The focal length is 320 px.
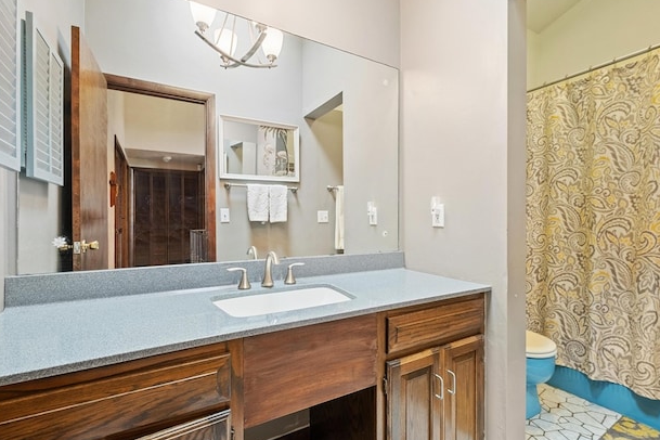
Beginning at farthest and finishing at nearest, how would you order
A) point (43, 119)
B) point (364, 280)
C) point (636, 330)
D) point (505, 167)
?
1. point (636, 330)
2. point (364, 280)
3. point (505, 167)
4. point (43, 119)

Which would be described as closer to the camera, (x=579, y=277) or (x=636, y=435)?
(x=636, y=435)

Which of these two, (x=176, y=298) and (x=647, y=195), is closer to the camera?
(x=176, y=298)

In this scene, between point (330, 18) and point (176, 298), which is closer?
point (176, 298)

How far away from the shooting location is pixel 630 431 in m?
1.72

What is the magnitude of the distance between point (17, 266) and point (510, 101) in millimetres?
1857

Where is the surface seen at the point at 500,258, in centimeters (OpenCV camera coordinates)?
(70, 16, 130)

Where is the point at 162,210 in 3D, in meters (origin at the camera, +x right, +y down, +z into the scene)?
(-0.70, -0.04, 1.34)

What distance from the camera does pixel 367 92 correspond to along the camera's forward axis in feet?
5.94

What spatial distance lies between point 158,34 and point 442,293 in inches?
60.8

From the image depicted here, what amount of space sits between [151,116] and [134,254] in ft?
1.86

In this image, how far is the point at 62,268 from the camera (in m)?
1.12

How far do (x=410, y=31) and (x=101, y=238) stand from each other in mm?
1818

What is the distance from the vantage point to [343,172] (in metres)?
1.78

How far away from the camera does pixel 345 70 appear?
1.73 meters

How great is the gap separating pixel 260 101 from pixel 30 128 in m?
0.87

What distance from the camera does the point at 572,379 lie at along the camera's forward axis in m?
2.09

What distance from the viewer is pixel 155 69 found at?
1.30 metres

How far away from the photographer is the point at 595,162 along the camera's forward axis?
76.8 inches

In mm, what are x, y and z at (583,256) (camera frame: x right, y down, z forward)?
(1620, 232, 2013)

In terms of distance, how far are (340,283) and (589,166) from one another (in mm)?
1792

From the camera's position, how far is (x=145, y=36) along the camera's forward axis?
50.0 inches

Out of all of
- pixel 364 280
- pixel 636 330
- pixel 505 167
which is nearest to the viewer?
pixel 505 167
